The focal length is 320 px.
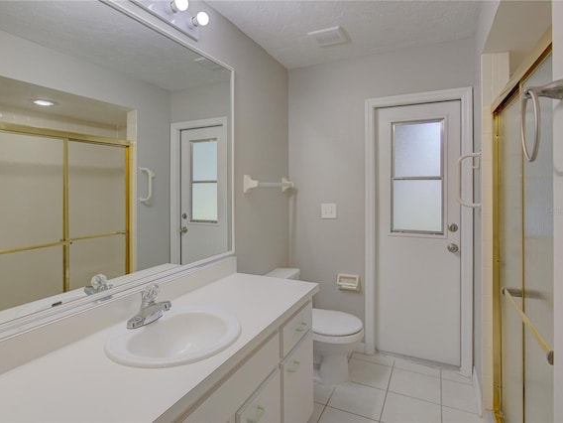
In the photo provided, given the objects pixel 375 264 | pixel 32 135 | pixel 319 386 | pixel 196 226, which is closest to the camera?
pixel 32 135

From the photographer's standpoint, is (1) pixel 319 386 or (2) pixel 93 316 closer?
(2) pixel 93 316

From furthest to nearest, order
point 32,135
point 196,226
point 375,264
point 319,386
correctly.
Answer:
point 375,264 → point 319,386 → point 196,226 → point 32,135

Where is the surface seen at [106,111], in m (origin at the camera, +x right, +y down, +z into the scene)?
(-0.67, -0.38, 1.21)

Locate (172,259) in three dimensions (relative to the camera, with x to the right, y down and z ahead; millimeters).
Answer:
(-536, 237, 1566)

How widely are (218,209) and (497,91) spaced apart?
1625mm

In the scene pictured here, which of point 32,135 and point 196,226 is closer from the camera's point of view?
point 32,135

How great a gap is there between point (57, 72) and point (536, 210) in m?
1.67

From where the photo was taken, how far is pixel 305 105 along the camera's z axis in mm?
2684

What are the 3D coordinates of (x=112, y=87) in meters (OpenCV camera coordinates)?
(-0.67, -0.49, 1.26)

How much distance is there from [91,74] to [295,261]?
80.0 inches

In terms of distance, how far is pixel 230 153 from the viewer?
1.96 meters

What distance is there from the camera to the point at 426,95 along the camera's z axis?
91.0 inches

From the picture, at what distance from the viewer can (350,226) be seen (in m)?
2.57

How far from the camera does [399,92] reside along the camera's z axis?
7.86ft

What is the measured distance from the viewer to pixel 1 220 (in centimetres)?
91

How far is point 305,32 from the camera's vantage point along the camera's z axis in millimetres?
2092

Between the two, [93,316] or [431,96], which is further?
[431,96]

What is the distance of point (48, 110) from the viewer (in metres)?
1.01

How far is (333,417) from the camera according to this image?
1829 millimetres

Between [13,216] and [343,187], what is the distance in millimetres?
2106

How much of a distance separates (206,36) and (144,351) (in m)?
1.59

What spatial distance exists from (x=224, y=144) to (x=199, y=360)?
1301 millimetres
